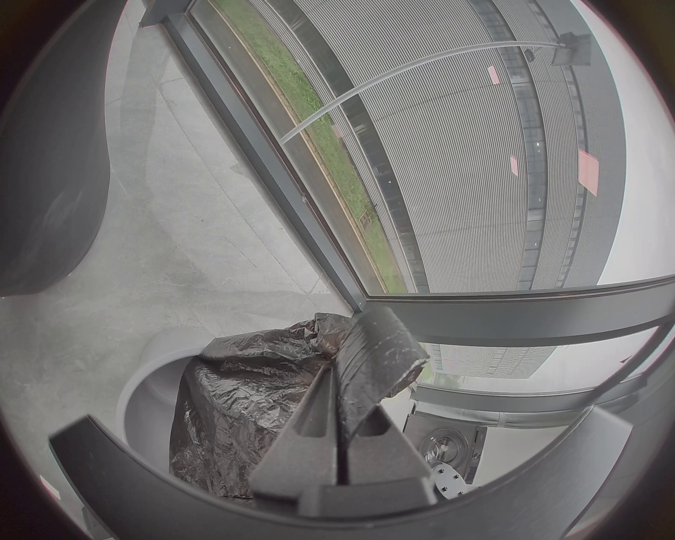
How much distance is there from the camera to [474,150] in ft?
0.985

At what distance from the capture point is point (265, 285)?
46.8 cm

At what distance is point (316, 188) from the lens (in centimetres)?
51.5

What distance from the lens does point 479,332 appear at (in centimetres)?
46.7

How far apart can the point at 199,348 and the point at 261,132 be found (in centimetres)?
54.9

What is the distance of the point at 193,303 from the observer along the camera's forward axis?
32.5 centimetres

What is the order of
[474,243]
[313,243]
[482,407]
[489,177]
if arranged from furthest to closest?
[482,407]
[313,243]
[474,243]
[489,177]

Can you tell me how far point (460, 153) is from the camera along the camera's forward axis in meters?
0.302

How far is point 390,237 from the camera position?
21.33 inches

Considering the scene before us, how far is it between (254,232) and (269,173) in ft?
0.551

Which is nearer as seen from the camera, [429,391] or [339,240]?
[339,240]

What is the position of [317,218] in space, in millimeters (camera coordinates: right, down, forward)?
(-60, -165, 549)

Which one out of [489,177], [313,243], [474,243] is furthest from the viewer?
[313,243]

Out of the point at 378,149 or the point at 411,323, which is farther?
the point at 411,323

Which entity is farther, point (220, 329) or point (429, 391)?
point (429, 391)

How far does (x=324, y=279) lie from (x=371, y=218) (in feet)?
0.885

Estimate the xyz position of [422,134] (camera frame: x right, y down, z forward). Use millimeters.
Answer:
(182, -292, 310)

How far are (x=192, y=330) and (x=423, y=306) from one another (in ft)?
2.321

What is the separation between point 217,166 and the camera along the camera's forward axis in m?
0.352

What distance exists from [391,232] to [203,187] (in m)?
0.509

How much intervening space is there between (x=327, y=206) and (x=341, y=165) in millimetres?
140

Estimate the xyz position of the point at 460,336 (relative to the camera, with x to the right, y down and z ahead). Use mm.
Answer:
(395, 209, 498)

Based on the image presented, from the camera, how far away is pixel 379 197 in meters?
0.461
